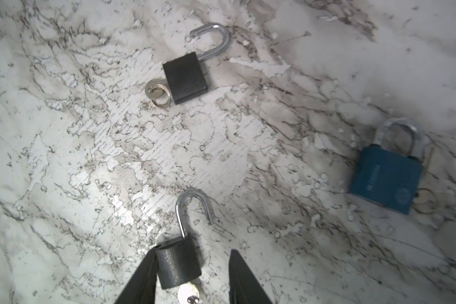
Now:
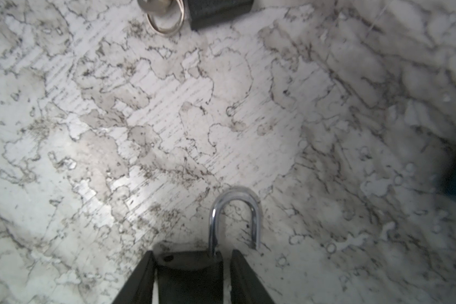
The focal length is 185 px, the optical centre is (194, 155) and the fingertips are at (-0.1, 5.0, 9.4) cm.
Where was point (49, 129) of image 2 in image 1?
[95, 165]
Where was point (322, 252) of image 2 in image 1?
[271, 237]
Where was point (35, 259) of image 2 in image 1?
[85, 248]
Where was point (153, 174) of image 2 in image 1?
[157, 189]
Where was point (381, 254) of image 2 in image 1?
[313, 238]
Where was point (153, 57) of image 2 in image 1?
[155, 120]
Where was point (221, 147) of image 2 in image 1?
[198, 170]
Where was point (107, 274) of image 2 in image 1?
[129, 257]
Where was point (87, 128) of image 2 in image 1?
[117, 164]
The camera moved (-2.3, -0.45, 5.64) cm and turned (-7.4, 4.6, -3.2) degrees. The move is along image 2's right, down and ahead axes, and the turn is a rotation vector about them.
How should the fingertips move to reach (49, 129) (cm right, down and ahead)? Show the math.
In image 1: (95, 165)
Lens distortion: small
Without the rotation = (95, 165) rotated by (7.4, -4.6, 3.2) degrees = (75, 135)
Parallax in x = 75 - 49 = 26 px
Pixels from centre = 75 - 194 = -119 px
Depth = (focal length * move right - pixels from centre * move ahead) / parallax = (185 * (-2.3) - (-119) * 5.64) / 26 = (-425.5 - (-671.16)) / 26 = 245.66 / 26 = 9.4 cm
Right of the camera = (x - centre x) * depth / focal length = (49 - 194) * 9.4 / 185 = -7.4 cm
Down from the camera = (y - centre y) * depth / focal length = (129 - 155) * 9.4 / 185 = -1.3 cm
Offset = (right, down, depth) - fingertips = (-7.4, -1.3, 9.4) - (-0.1, 5.0, 9.4) = (-7.3, -6.3, 0.0) cm
Between the fingers? no
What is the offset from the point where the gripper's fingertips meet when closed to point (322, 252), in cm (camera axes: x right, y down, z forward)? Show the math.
In image 1: (271, 237)
Lens distortion: small
Without the rotation = (271, 237) rotated by (7.4, -4.6, 3.2) degrees = (247, 211)
Parallax in x = 247 - 322 = -75 px
Pixels from centre = 247 - 194 = 53 px
Depth = (focal length * move right - pixels from centre * move ahead) / parallax = (185 * (-2.3) - 53 * 5.64) / (-75) = (-425.5 - 298.92) / (-75) = -724.42 / (-75) = 9.7 cm
Right of the camera ≈ 6.7 cm
Down from the camera ≈ 4.7 cm
Offset = (right, down, depth) - fingertips = (6.7, 4.7, 9.7) - (-0.1, 5.0, 9.4) = (6.8, -0.3, 0.3) cm
Between the fingers? no
